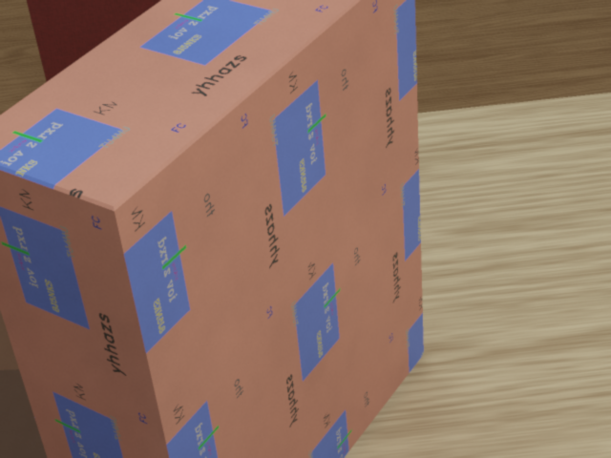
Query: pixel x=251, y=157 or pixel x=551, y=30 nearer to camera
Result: pixel x=251, y=157
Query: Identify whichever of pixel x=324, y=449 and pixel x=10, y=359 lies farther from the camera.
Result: pixel x=10, y=359
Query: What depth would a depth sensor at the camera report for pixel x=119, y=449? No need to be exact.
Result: around 39 cm
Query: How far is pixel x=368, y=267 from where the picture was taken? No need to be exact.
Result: around 46 cm
